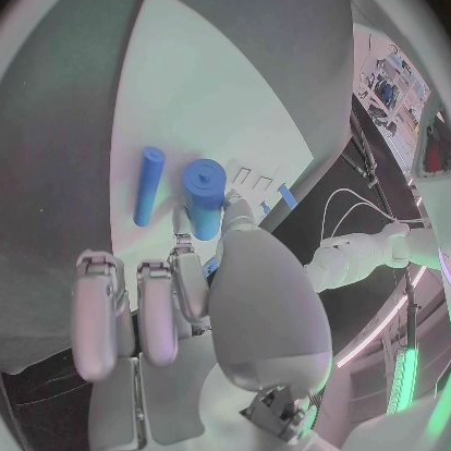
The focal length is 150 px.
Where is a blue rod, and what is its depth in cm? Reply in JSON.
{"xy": [149, 184], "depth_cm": 8.4}
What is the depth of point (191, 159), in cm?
10.8
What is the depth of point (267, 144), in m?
0.148
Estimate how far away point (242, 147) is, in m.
0.131
